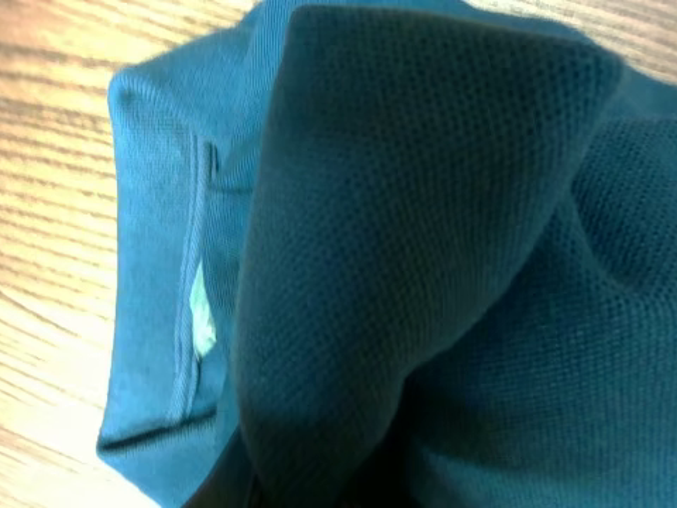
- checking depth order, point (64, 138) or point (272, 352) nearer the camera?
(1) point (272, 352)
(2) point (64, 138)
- 1
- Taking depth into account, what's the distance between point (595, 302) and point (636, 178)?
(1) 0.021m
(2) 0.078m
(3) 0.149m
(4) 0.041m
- 1
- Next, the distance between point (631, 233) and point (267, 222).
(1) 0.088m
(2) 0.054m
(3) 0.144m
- 2
